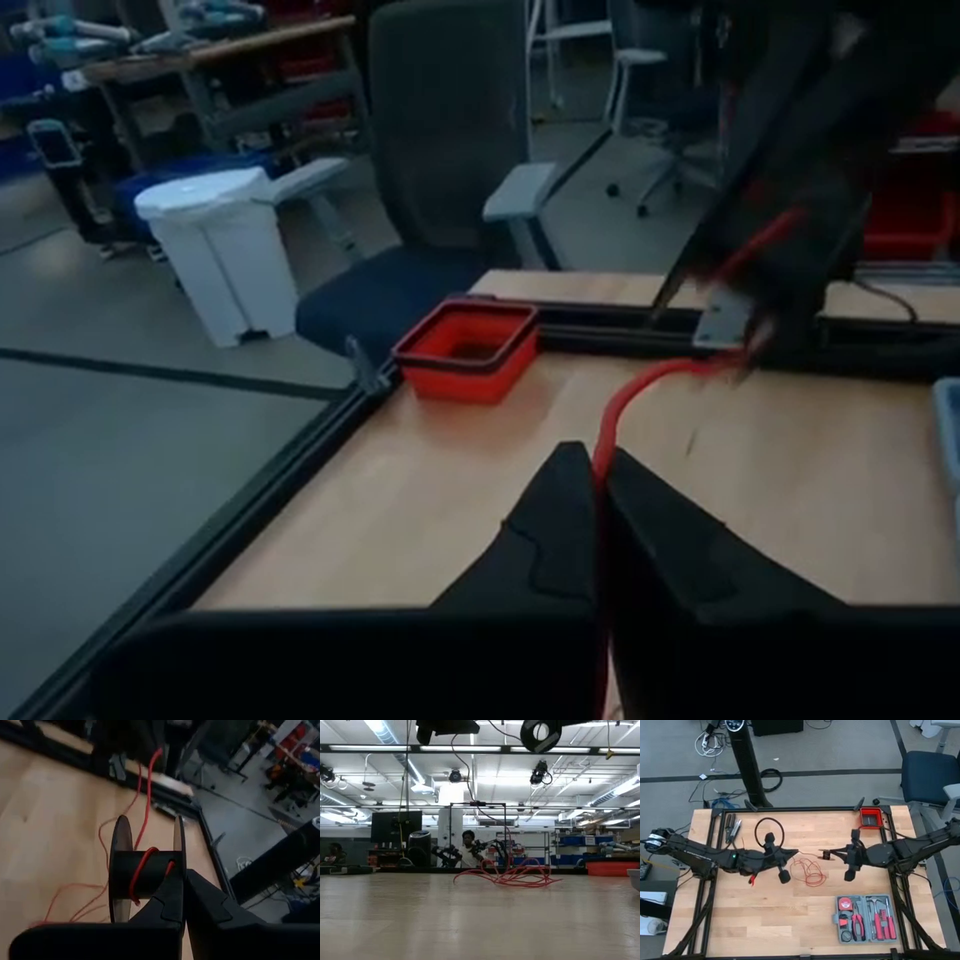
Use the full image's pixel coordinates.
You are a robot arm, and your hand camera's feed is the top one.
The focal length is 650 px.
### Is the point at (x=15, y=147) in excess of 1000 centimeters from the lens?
no

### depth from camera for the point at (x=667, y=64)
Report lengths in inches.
about 107.1 inches

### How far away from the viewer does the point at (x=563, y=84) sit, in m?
about 4.810 meters

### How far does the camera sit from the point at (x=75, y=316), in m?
about 3.239 meters

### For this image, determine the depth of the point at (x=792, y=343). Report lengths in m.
about 0.547 meters

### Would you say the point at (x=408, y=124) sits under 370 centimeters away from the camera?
yes

